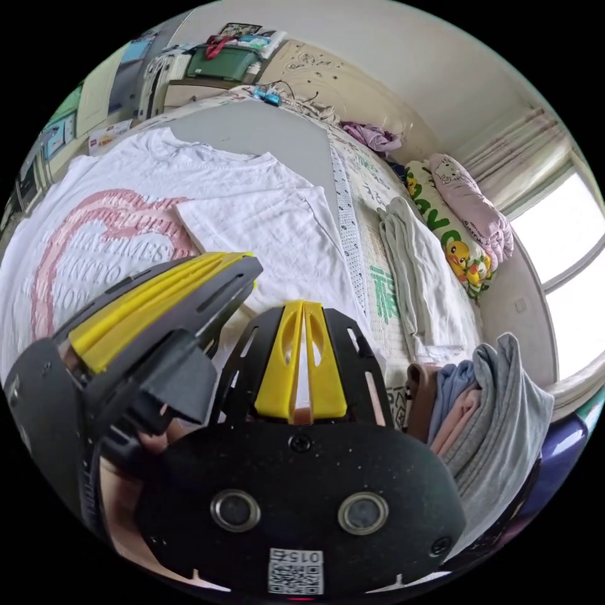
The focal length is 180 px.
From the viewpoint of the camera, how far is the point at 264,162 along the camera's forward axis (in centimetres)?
31.1

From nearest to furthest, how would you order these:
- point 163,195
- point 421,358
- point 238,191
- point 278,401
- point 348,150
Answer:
point 278,401 < point 163,195 < point 238,191 < point 421,358 < point 348,150

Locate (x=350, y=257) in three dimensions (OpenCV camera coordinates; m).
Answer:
(0.090, -0.096, 0.333)

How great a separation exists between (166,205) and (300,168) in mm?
349

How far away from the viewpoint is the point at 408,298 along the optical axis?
36.3 centimetres

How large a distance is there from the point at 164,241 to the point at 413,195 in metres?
1.53

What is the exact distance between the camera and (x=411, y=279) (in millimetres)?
387

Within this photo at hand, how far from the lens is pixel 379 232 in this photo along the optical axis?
0.45m

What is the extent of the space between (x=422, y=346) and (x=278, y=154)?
582 mm

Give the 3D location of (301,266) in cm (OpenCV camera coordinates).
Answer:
(-0.4, -5.6, 24.9)

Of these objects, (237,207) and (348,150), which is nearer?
(237,207)

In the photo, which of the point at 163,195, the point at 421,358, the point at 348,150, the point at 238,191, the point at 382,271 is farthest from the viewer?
the point at 348,150

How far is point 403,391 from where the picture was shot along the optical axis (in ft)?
0.91

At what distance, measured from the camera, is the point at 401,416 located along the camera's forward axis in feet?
0.85

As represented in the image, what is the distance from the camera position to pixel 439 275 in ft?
1.27

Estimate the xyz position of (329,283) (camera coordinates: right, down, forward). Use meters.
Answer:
(0.037, -0.034, 0.262)

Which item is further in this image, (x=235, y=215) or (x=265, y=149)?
(x=265, y=149)

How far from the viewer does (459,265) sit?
31.98 inches

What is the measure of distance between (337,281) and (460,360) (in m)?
0.54

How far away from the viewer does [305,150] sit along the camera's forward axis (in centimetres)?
45.6

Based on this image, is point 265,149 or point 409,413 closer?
point 409,413

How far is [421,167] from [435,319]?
5.131ft

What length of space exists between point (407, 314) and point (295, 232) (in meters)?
0.29
